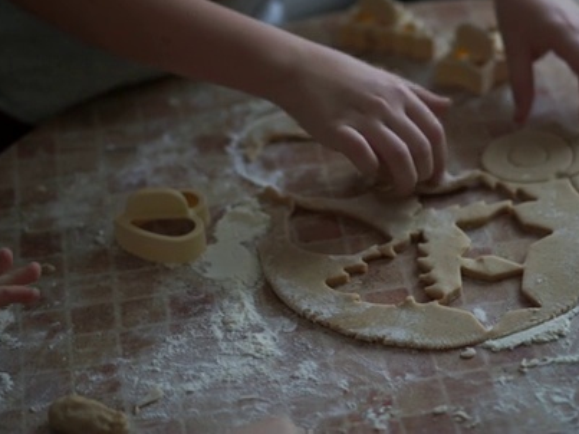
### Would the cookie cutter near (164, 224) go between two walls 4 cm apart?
No

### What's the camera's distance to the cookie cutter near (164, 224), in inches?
57.5 in

